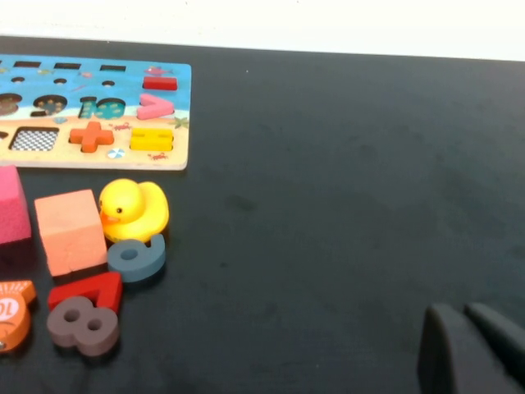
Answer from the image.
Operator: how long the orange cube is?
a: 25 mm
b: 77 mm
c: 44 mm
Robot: c: 44 mm
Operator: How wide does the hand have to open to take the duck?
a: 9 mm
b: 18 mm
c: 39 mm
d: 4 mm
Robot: c: 39 mm
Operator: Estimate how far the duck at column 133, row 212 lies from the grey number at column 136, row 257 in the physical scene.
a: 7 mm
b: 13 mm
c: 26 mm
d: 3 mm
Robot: c: 26 mm
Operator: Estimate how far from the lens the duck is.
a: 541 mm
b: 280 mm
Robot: b: 280 mm
